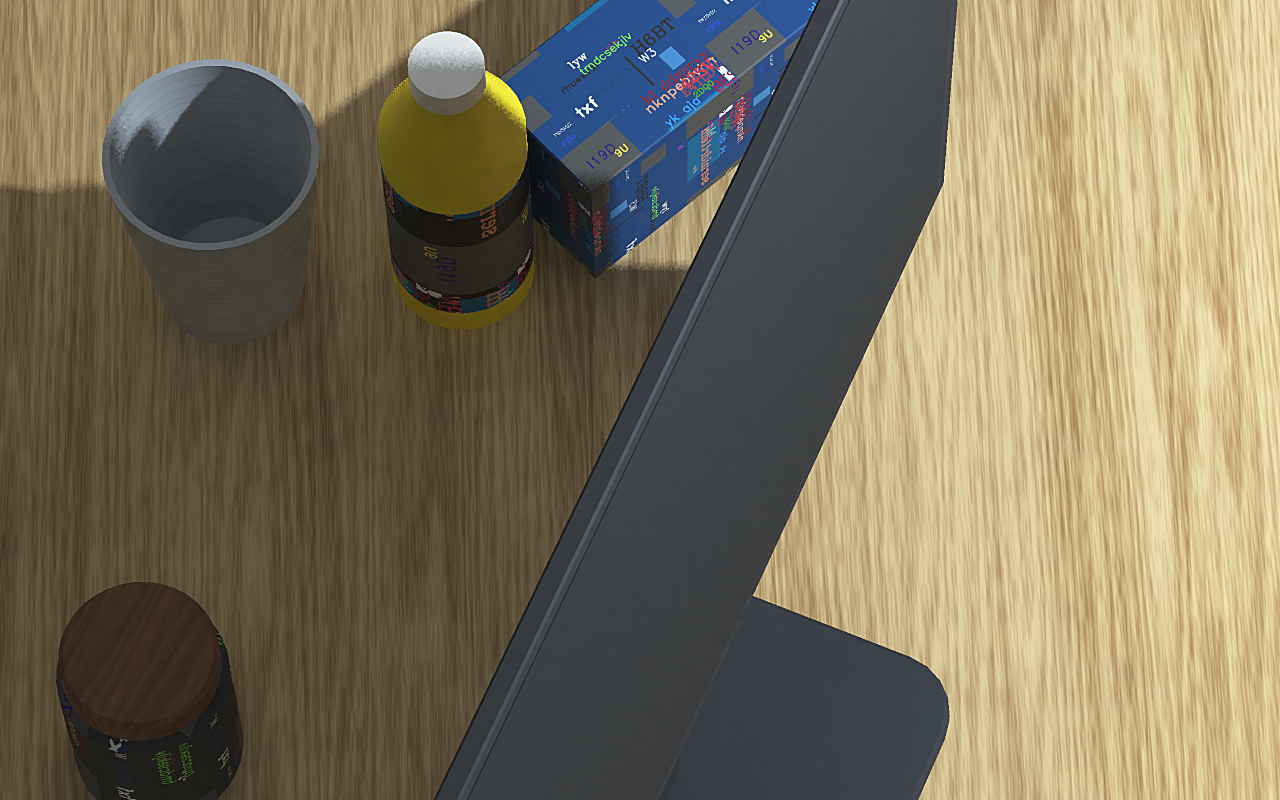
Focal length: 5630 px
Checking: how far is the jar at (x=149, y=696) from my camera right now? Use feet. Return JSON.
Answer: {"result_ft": 7.1}
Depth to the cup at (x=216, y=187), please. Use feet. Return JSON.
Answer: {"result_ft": 7.6}
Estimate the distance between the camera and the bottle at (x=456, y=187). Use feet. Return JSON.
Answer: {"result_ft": 7.3}
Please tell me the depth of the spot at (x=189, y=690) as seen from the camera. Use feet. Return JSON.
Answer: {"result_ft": 7.1}
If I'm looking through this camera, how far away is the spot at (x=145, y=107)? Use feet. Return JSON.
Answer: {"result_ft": 7.4}
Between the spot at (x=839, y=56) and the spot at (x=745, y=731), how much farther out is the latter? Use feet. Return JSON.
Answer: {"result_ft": 1.0}
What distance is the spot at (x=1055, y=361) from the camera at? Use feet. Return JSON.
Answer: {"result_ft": 7.6}
